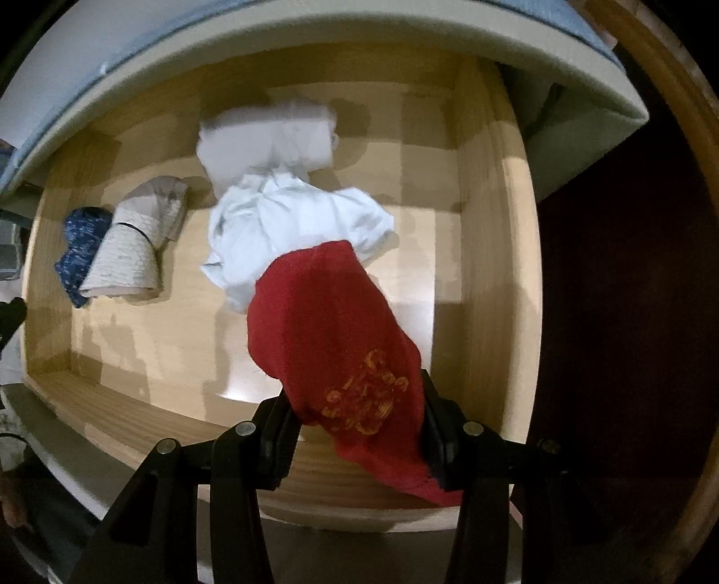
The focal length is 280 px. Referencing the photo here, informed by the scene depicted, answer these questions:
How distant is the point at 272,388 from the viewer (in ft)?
0.572

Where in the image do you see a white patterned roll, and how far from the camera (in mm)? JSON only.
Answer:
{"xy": [130, 251], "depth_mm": 142}

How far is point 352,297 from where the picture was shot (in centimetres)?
9.2

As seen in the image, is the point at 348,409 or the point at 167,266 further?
the point at 167,266

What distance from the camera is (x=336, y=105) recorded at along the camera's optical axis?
0.185 meters

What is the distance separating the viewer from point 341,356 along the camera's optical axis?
8.5 centimetres

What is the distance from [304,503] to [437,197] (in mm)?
199

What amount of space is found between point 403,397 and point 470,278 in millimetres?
100

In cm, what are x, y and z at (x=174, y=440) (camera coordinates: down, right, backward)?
(4.2, -5.7, -6.4)

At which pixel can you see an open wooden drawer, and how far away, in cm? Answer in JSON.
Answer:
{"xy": [489, 251], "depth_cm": 13.0}

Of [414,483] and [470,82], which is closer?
[414,483]

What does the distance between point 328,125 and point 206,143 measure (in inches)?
3.14

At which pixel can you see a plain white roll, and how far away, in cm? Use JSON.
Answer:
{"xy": [269, 134], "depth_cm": 13.6}

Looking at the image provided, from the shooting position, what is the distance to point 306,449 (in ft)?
0.514

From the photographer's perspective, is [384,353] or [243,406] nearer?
[384,353]

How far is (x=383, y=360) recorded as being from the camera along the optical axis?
0.088 meters

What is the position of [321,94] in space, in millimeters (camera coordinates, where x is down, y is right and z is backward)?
(-179, -32, -184)

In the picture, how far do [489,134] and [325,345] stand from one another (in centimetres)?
13.6

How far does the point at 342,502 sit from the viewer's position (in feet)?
0.342

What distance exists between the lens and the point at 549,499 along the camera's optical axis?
43 millimetres
